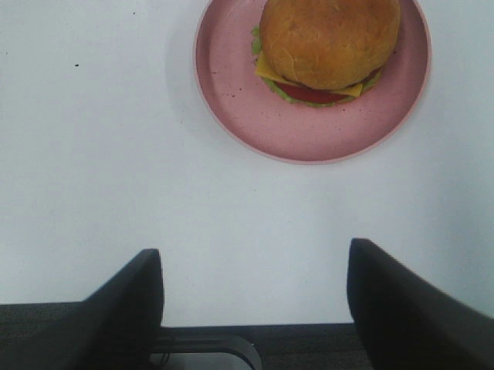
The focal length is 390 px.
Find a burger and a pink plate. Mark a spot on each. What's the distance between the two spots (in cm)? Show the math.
Burger: at (321, 50), depth ~ 27.6 cm
Pink plate: at (292, 132), depth ~ 36.1 cm
Offset across the image ~ 5.1 cm
Depth offset = 36.1 - 27.6 = 8.5 cm
Distance = sqrt(offset across the image**2 + depth offset**2) = sqrt(5.1**2 + 8.5**2) = 9.9 cm
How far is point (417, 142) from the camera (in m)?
0.35
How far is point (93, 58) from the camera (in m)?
0.40
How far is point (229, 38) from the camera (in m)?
0.38
